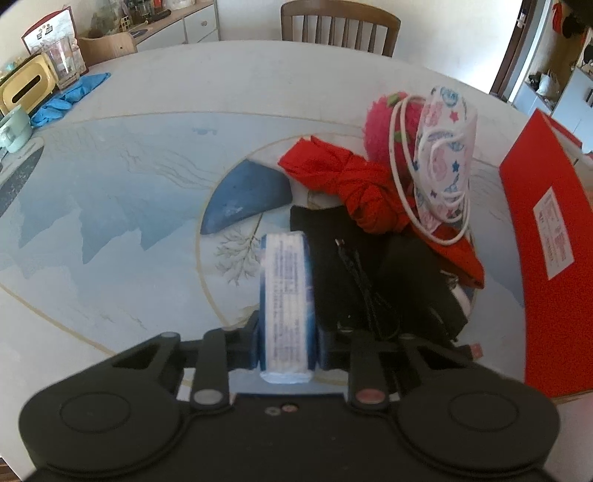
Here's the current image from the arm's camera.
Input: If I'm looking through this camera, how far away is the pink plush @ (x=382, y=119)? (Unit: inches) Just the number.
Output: 7.5
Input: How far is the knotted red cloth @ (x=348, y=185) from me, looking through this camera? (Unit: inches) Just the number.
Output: 7.4
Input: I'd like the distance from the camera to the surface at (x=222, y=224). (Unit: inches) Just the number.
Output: 8.5
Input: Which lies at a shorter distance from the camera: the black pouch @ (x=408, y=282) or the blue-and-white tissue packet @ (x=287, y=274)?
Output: blue-and-white tissue packet
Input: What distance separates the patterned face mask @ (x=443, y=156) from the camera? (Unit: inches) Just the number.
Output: 6.5
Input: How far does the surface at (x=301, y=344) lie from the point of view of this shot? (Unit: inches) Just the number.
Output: 4.5
